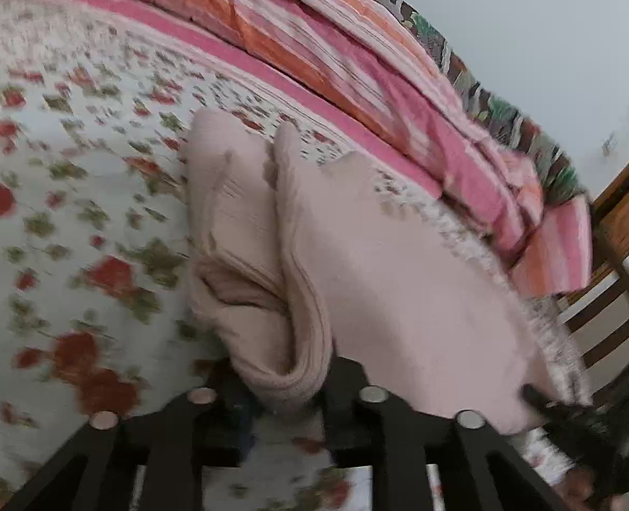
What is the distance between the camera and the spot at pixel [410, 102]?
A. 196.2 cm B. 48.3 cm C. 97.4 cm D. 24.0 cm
B.
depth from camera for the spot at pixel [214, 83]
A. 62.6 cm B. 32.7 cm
B.
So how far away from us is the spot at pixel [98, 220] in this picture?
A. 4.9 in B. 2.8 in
A.
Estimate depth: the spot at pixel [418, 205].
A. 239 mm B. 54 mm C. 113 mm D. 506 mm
D.
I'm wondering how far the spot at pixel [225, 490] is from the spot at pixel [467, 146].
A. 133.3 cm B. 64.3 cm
B.
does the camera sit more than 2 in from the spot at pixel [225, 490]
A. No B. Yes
B.
